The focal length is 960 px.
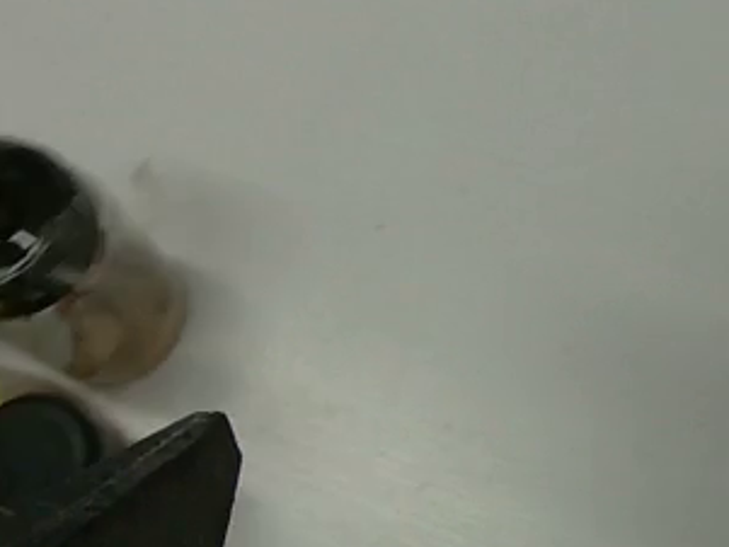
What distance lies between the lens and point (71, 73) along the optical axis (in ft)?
1.519

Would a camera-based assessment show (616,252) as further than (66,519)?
Yes

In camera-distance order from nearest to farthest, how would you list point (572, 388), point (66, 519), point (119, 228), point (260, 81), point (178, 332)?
point (66, 519) < point (119, 228) < point (572, 388) < point (178, 332) < point (260, 81)

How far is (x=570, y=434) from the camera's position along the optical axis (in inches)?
14.74

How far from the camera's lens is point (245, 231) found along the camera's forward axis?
0.424 metres

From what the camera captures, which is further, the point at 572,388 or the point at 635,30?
the point at 635,30

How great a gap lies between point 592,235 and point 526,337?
5.3 centimetres

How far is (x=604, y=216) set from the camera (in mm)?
402

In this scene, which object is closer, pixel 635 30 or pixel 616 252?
pixel 616 252

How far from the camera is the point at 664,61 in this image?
42.2cm

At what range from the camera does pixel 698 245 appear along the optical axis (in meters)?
0.391

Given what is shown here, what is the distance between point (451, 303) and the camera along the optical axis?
0.400 metres

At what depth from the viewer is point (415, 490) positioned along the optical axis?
377 millimetres

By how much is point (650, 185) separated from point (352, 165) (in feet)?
0.429

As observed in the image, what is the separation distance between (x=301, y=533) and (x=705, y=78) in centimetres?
26.3

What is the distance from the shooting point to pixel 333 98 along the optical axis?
440 millimetres

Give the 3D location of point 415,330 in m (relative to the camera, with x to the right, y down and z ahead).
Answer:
(0.022, 0.024, 0.398)

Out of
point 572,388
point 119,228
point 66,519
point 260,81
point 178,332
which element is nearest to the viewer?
point 66,519

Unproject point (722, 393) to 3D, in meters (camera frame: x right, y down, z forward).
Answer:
(0.145, 0.049, 0.370)

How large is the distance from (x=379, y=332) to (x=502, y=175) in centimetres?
8.8

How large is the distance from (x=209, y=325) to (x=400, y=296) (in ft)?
0.265

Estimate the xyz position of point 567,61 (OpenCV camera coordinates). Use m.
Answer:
(0.093, -0.097, 0.429)
